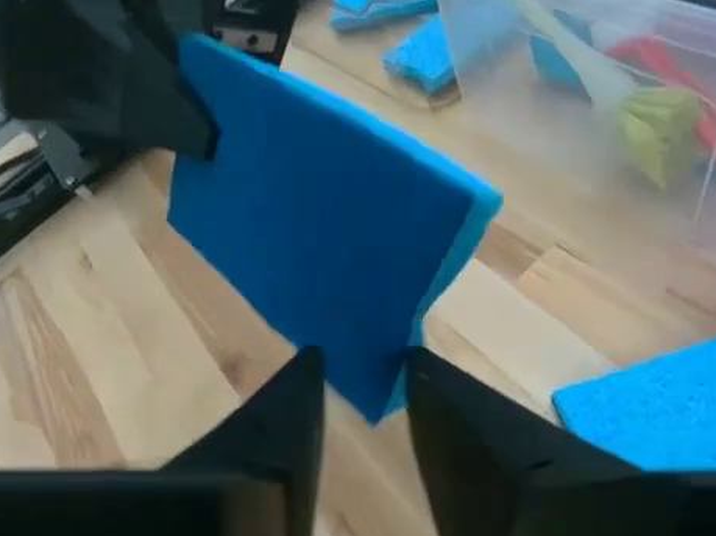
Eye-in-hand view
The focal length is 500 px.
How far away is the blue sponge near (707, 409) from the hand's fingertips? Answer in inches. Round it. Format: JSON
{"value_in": 8}
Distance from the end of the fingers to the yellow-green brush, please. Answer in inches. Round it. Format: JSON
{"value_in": 9}
